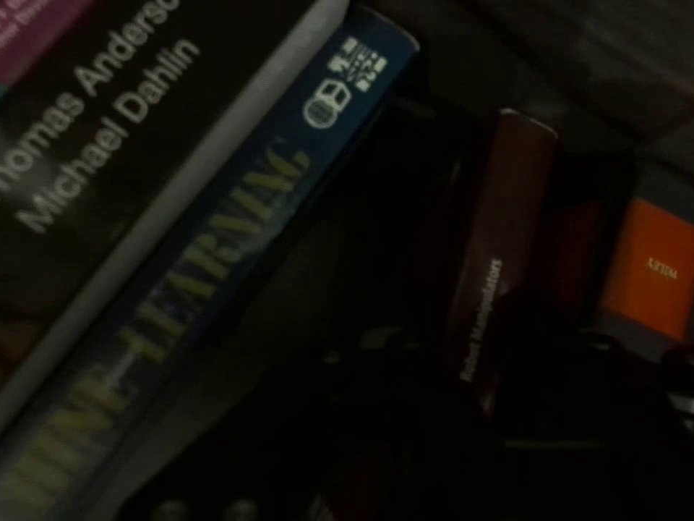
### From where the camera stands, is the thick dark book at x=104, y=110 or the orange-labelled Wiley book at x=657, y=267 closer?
Going with the thick dark book.

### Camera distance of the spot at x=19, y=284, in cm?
Around 10.8 centimeters.

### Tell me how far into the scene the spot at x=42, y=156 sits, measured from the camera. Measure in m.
About 0.112 meters.

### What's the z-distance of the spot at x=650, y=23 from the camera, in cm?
11.9 centimeters from the camera.

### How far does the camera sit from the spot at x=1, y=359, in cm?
10.7 centimeters.

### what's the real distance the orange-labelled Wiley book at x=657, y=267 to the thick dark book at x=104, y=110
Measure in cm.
That's roughly 14.7 centimeters.

